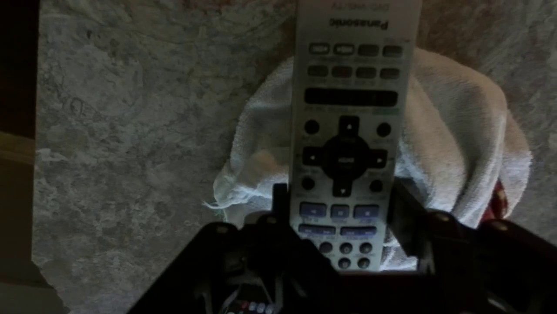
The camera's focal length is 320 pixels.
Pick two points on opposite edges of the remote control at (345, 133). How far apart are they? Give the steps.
Real size ≈ 4.6 cm
Endpoints: (292, 130), (398, 136)
Size in pixels = sqrt((398 - 292)^2 + (136 - 130)^2) = 106 px
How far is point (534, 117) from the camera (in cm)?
26.4
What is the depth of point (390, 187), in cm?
14.7
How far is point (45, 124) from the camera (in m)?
0.222
